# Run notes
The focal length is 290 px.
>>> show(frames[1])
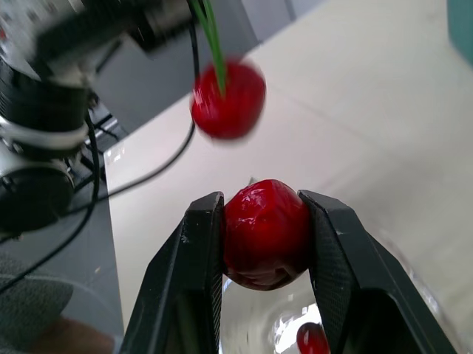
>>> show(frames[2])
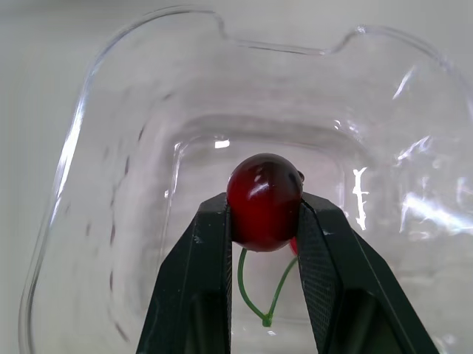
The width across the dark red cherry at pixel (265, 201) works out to 0.02 meters.
